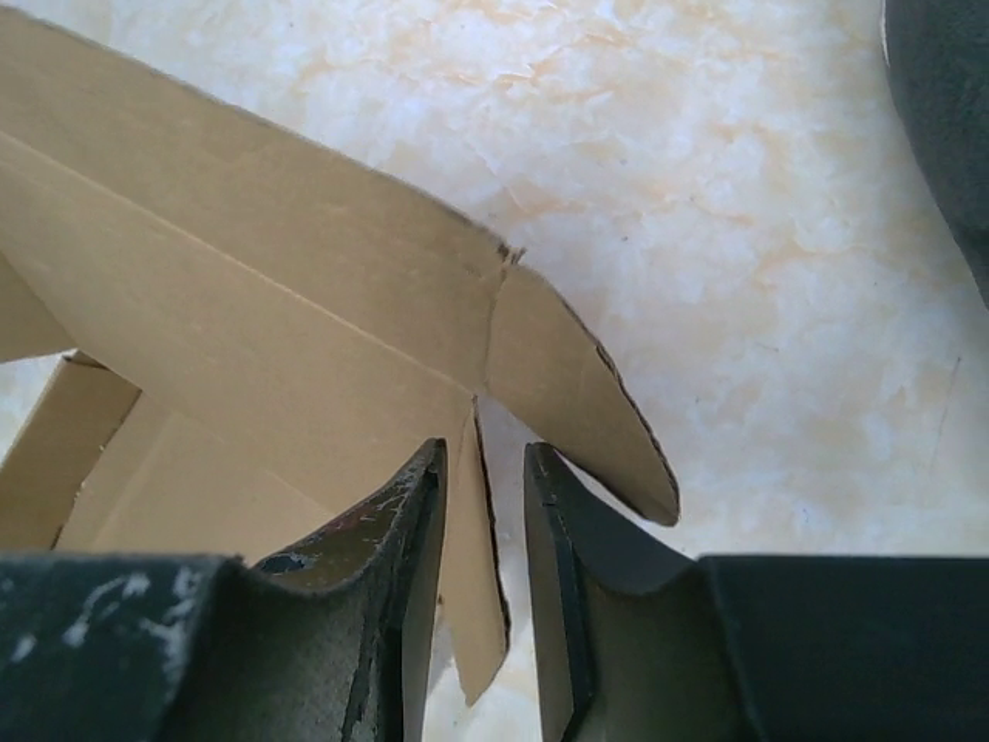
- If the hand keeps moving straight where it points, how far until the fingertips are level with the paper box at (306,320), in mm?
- About 44 mm.
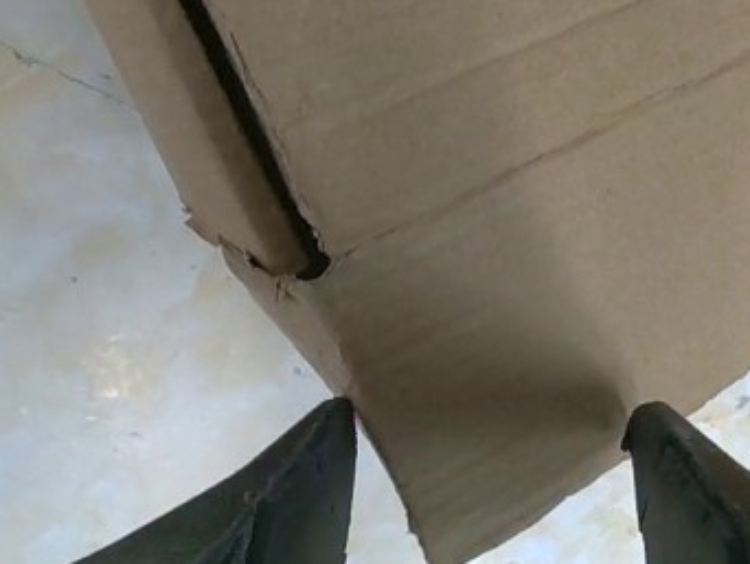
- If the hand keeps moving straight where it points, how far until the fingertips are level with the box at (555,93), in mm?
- About 28 mm.
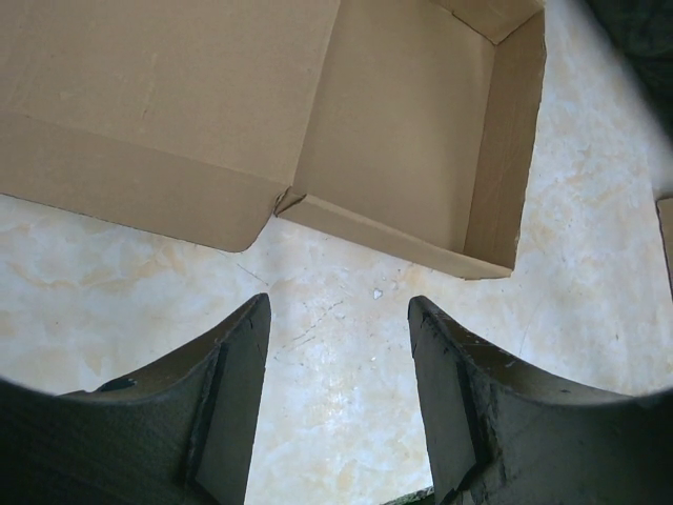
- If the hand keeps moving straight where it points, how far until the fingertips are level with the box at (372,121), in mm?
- About 235 mm.
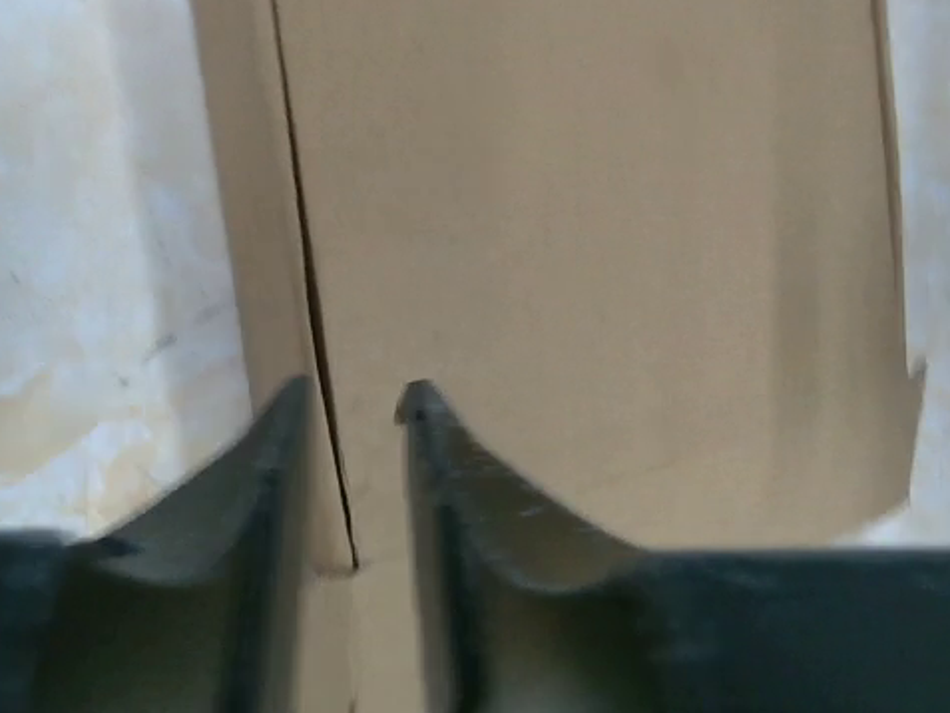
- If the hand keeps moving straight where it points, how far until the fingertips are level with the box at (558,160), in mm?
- About 104 mm.
